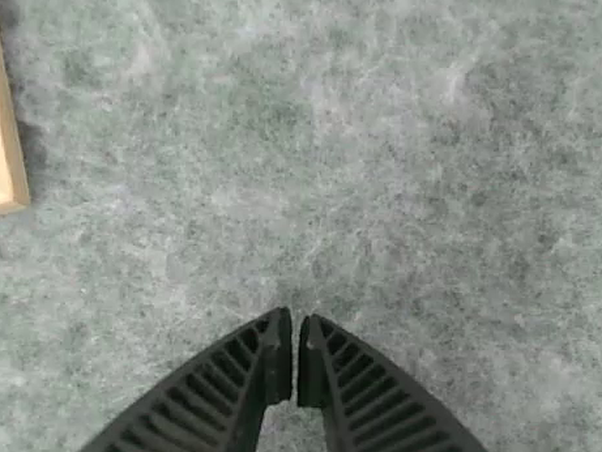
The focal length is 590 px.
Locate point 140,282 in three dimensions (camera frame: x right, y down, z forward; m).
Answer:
(-0.038, 0.014, 0.142)

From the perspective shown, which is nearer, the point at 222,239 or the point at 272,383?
the point at 272,383

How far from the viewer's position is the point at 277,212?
0.146m

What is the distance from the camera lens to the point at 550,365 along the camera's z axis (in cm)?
14.5

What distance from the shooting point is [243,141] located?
14.8 centimetres

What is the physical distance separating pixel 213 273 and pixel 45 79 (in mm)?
63

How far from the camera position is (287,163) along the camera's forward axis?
0.148 m

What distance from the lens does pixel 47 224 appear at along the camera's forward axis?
0.143 meters

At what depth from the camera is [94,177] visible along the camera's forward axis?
145 millimetres

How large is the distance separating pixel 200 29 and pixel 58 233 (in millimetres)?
61

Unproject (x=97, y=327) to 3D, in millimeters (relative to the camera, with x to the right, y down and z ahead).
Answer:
(-48, 24, 140)

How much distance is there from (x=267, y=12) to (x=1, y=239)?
0.279 feet

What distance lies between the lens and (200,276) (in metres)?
0.143

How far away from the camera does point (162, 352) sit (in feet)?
0.460

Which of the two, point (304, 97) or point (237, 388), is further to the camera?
point (304, 97)

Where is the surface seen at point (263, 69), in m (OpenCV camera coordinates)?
(-0.010, -0.039, 0.150)

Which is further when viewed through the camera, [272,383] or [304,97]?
[304,97]

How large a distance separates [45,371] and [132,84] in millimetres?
71

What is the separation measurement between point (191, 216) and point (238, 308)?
0.025 metres

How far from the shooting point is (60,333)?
140 millimetres
